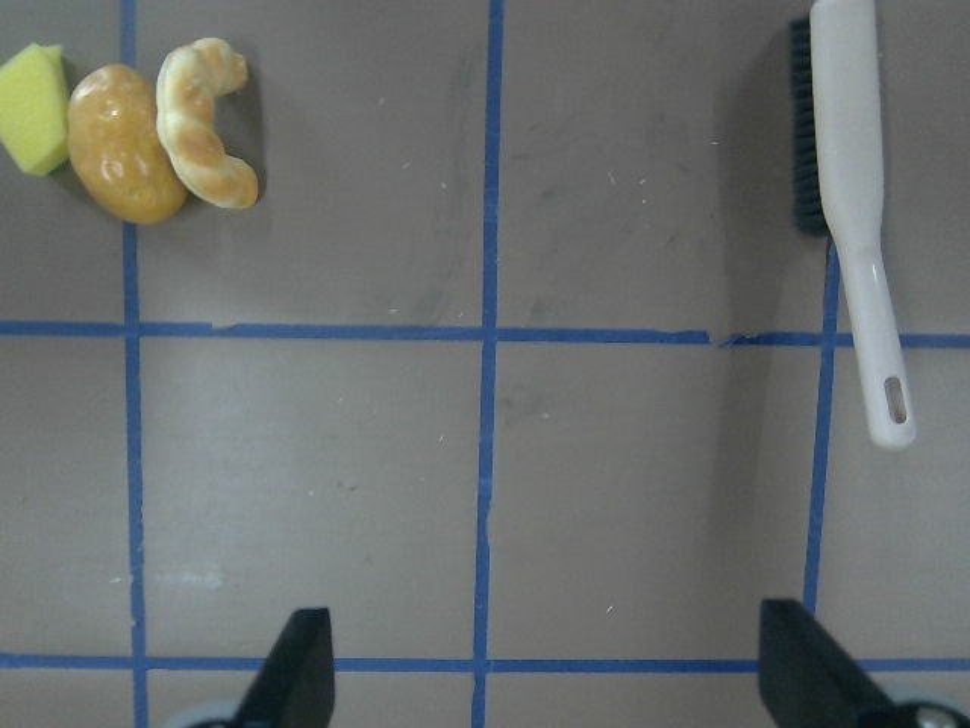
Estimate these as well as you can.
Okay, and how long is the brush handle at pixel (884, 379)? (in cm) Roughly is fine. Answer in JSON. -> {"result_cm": 12}
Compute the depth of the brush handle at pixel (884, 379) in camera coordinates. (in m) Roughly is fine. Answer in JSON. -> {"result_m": 0.41}
